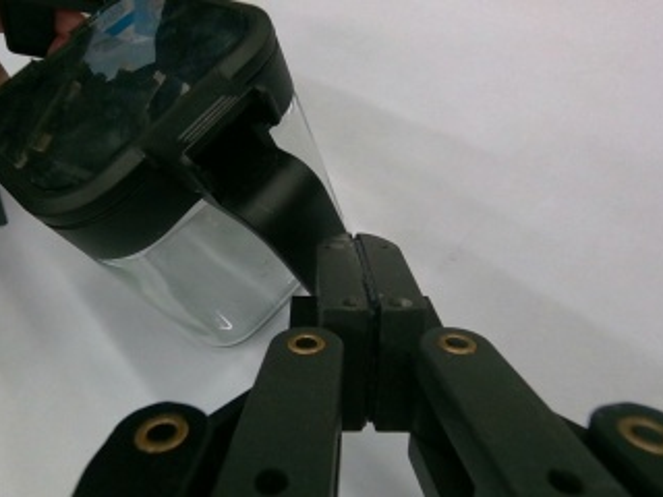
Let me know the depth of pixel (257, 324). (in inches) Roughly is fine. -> 6
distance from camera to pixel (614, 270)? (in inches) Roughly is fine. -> 6
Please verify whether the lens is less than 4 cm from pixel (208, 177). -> No.
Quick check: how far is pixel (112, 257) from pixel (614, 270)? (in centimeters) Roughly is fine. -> 14
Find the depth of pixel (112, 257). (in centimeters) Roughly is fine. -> 11
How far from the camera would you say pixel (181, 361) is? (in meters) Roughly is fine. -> 0.16
